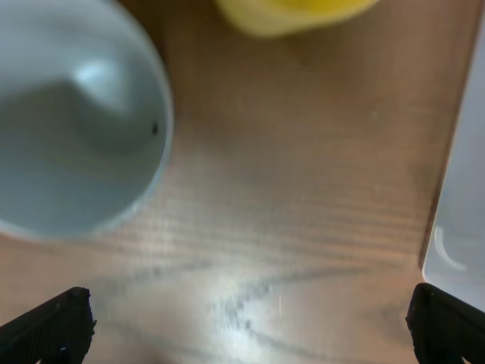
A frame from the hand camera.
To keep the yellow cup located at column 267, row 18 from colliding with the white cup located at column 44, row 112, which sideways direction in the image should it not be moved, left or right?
left

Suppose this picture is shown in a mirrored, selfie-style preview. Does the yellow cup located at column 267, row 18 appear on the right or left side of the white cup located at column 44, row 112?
left

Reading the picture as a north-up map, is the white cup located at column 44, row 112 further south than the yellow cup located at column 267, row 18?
yes

